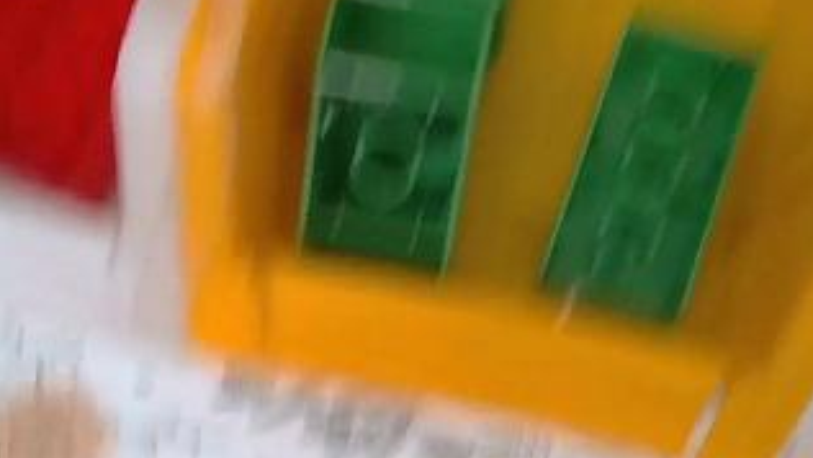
Which horizontal direction should the green lego at (631, 230) be moved so that it is in the centre of the image, not off to one side?
left

Is the green lego at (631, 230) narrow enough to fit in a gripper that opens to 70 mm?
Yes.

